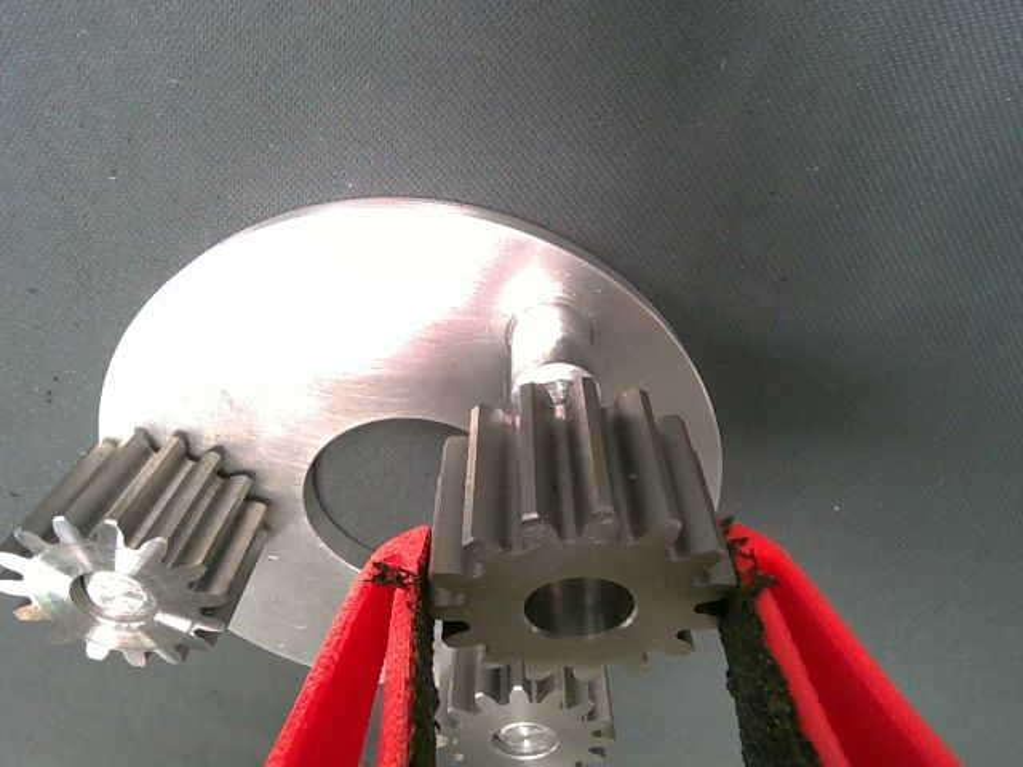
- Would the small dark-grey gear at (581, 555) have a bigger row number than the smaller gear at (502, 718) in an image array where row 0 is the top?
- no
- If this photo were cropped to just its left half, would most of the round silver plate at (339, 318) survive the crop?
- yes
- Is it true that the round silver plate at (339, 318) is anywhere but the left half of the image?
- no
